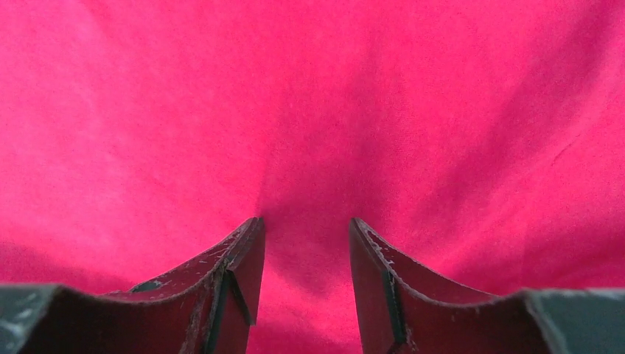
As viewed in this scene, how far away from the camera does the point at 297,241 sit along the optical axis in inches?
5.93

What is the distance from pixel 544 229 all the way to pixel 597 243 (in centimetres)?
2.5

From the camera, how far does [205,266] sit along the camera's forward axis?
0.087 m

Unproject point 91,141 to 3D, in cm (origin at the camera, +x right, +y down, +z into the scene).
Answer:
(-10.2, -1.7, 14.5)

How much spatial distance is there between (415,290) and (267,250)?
94 millimetres

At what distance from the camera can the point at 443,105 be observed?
0.132m

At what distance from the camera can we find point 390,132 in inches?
5.37

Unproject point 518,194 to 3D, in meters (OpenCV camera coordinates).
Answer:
(0.091, 0.007, 0.140)

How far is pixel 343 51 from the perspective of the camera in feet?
0.423

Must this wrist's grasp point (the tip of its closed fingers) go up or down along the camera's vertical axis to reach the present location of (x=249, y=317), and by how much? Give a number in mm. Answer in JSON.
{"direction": "down", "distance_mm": 27}

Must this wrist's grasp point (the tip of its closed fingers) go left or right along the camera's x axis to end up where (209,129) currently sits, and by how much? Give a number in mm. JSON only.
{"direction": "left", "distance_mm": 41}

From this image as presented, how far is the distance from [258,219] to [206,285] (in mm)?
66

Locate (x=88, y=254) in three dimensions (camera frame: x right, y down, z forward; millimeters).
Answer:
(-113, 38, 159)

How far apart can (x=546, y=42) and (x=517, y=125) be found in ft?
0.109

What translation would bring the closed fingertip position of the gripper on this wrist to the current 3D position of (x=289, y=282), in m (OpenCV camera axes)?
(-0.008, 0.030, 0.007)

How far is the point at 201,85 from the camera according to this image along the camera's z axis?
0.136 metres

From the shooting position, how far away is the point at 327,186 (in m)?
0.143

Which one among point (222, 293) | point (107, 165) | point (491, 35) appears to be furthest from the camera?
point (107, 165)

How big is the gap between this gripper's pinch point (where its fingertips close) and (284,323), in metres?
0.055

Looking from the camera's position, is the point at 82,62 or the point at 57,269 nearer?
the point at 82,62

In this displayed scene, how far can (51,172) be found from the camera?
0.149m

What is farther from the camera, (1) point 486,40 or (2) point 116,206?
(2) point 116,206

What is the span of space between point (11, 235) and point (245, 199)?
122 millimetres

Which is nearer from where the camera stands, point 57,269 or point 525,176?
point 525,176

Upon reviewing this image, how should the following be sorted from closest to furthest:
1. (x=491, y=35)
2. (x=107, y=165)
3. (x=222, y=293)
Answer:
(x=222, y=293), (x=491, y=35), (x=107, y=165)

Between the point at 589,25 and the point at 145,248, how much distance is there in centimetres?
21.4

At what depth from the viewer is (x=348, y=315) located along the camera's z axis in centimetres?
15.8
